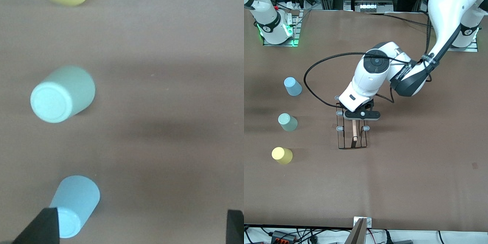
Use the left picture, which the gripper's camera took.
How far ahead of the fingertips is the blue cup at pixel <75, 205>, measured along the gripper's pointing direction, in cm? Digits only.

26.4

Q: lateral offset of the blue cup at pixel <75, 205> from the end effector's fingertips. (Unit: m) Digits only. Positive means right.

-0.124

